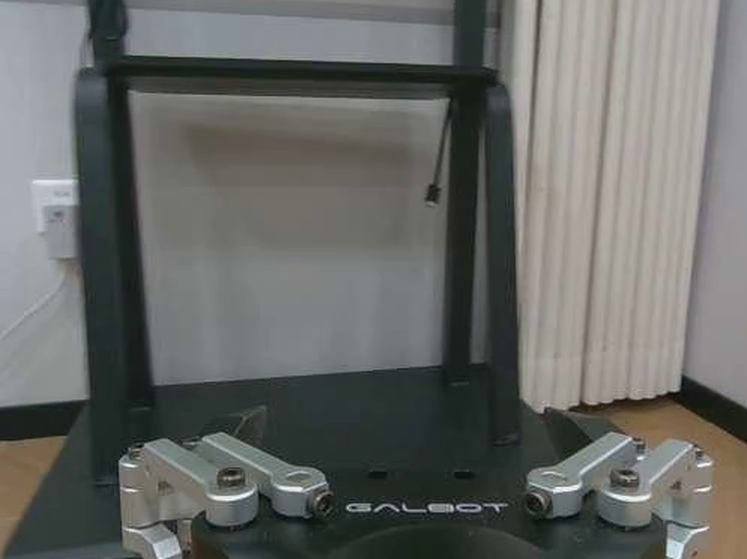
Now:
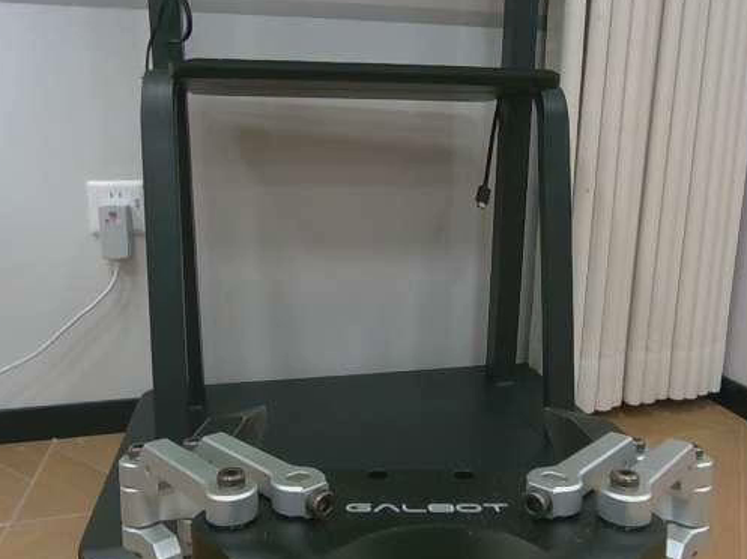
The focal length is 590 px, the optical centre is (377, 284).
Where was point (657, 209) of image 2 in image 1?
[612, 208]
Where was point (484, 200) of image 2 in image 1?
[434, 199]
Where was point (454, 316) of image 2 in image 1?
[412, 316]
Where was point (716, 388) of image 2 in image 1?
[675, 387]
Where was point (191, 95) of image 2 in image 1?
[136, 93]
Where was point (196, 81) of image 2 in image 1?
[135, 79]
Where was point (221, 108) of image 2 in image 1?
[169, 107]
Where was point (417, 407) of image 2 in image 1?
[368, 408]
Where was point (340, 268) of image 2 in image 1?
[295, 267]
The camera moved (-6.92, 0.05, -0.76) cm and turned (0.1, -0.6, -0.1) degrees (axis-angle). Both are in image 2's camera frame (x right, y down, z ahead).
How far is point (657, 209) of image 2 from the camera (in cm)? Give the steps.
Same point in image 1: (612, 208)
Lens distortion: small
Without the rotation = (612, 208) rotated by (-0.1, 0.6, 0.1) degrees = (619, 209)
Parallax in x = 619 − 657 = -38 px
Pixels from centre = 619 − 377 = 242 px
Depth = (focal length × move right − pixels from centre × move ahead) / parallax = (590 × (-6.92) − 242 × (-0.76)) / (-38) = (-4082.8 − (-183.92)) / (-38) = -3898.88 / (-38) = 102.6 cm
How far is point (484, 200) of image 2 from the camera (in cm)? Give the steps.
Same point in image 1: (434, 199)
Lens distortion: small
Without the rotation = (434, 199) rotated by (-0.1, 0.6, 0.1) degrees = (440, 200)
Parallax in x = 440 − 484 = -44 px
Pixels from centre = 440 − 377 = 63 px
Depth = (focal length × move right − pixels from centre × move ahead) / parallax = (590 × (-6.92) − 63 × (-0.76)) / (-44) = (-4082.8 − (-47.88)) / (-44) = -4034.92 / (-44) = 91.7 cm
